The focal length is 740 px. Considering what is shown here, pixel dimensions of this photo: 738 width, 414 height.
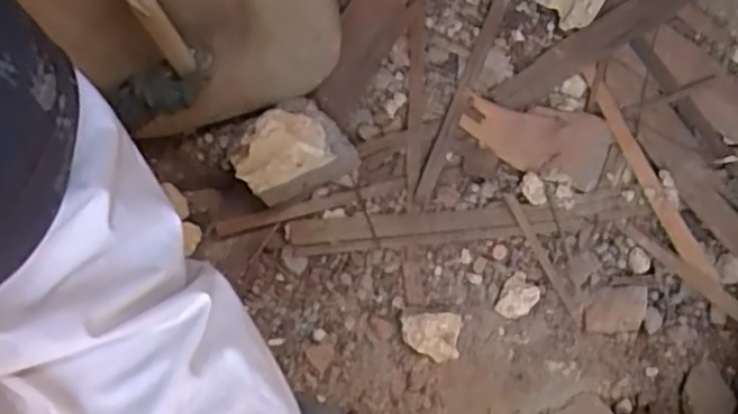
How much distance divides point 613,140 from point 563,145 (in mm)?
45

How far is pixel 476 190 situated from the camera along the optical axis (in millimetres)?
634

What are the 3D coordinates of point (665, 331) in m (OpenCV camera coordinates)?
(0.242, 0.102, 0.577)

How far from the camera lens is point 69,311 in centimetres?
30.6

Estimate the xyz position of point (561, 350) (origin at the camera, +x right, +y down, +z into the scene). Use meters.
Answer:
(0.158, 0.119, 0.594)

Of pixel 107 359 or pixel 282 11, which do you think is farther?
pixel 282 11

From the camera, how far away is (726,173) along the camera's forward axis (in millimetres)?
609

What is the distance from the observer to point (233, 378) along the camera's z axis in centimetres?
35.3

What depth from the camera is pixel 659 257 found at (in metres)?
0.598

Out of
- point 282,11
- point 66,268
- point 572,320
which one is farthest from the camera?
point 572,320

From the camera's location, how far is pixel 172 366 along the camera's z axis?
1.082ft

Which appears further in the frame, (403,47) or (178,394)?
(403,47)

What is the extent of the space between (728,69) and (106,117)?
53.5cm

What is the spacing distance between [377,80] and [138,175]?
371 millimetres

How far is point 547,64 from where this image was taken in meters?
0.660

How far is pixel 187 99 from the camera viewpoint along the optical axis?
22.48 inches

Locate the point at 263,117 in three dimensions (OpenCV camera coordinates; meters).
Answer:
(-0.085, -0.074, 0.623)

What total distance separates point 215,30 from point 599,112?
1.086 feet

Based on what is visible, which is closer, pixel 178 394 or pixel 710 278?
pixel 178 394

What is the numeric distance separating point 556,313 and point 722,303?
13.4 centimetres

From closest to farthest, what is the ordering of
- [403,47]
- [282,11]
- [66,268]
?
[66,268]
[282,11]
[403,47]

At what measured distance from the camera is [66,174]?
0.972 ft

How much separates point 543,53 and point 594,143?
0.098 m
